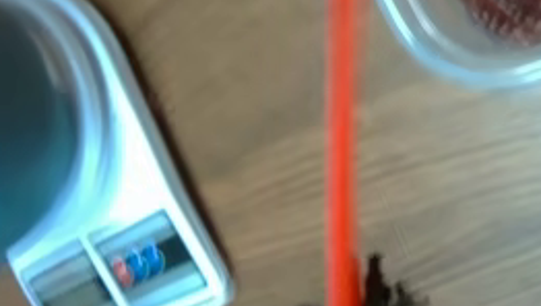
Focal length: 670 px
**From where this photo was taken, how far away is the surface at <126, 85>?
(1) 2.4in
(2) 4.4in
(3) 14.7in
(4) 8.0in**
(3) 14.7in

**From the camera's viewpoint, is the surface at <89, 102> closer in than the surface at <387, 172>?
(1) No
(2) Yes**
(1) No

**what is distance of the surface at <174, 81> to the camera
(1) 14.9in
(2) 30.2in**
(1) 14.9in

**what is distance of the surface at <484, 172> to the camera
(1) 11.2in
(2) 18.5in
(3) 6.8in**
(1) 11.2in

